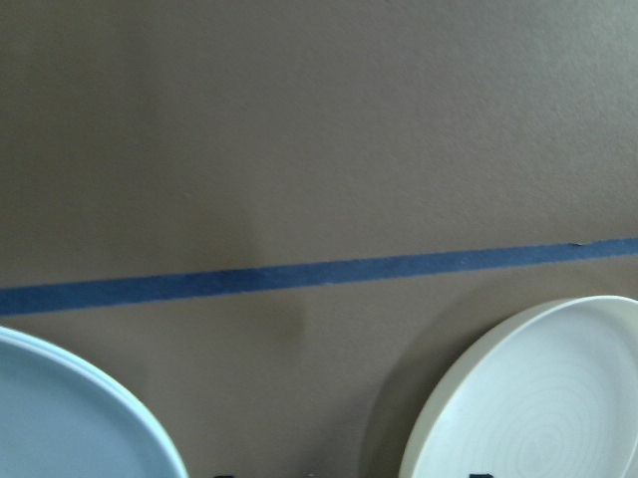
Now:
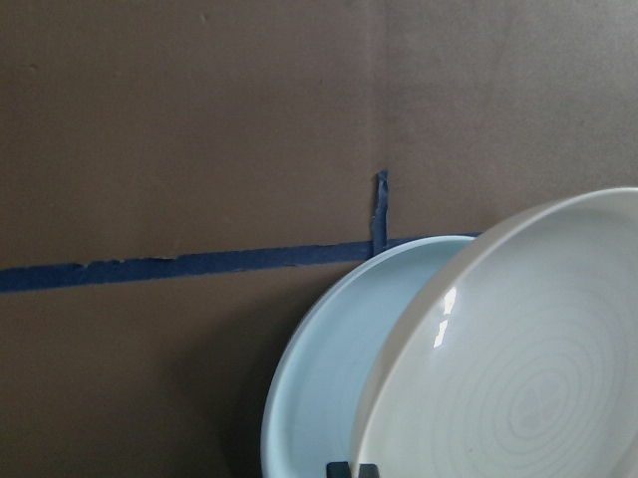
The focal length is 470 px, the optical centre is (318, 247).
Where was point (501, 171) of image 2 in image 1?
[55, 173]
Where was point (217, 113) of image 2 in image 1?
out of view
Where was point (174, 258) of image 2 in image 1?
out of view
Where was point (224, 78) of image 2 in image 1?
out of view
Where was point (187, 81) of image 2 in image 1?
out of view
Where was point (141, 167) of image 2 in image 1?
out of view
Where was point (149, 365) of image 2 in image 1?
out of view
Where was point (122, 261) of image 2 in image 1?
out of view
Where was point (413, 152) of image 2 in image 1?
out of view
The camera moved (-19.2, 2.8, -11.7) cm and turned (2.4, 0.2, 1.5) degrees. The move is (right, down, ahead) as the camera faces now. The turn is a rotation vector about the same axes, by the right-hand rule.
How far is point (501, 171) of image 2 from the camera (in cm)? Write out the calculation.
Match in image 1: (55, 173)
Lens distortion: small
Without the rotation = (55, 173) rotated by (-2.4, -0.2, -1.5) degrees = (53, 200)
Disparity in x = 53 - 501 = -448 px
Pixels from centre = 53 - 318 = -265 px
Depth = (focal length · move right - pixels from centre · move ahead) / disparity = (470 · (-19.2) - (-265) · (-11.7)) / (-448) = (-9024 - 3100.5) / (-448) = -12124.5 / (-448) = 27.1 cm
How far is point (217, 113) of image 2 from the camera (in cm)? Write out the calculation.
Match in image 1: out of view, so can't triangulate
Estimated depth ≈ 20.9 cm
